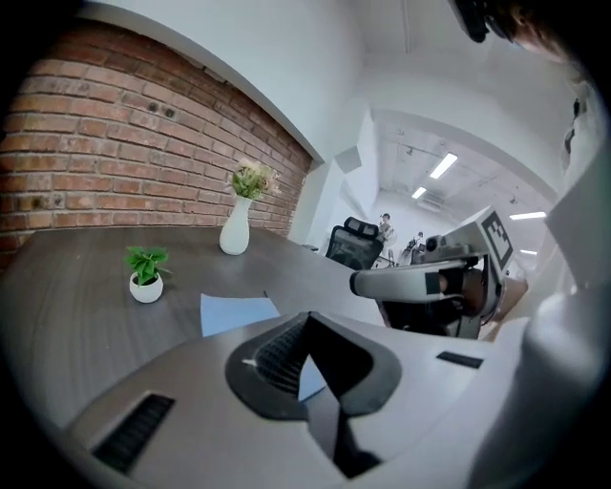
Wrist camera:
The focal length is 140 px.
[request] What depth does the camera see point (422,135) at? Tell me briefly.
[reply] Somewhere near 70.8 inches.
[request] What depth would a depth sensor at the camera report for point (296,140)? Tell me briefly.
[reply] Roughly 35.9 inches.
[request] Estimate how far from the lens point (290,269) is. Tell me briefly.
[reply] Its depth is about 20.2 inches.
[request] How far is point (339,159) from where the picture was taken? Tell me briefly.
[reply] Close to 45.1 inches.
